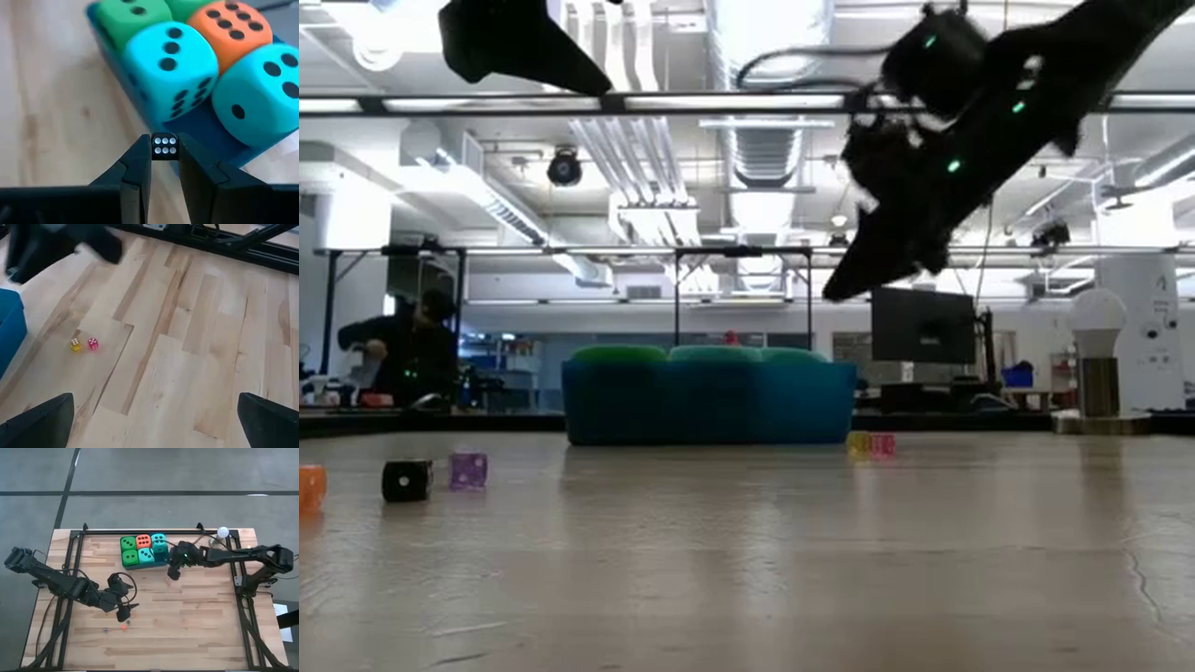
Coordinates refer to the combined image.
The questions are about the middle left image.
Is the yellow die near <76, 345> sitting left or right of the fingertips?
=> left
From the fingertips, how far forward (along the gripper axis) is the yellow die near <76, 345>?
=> 26.2 cm
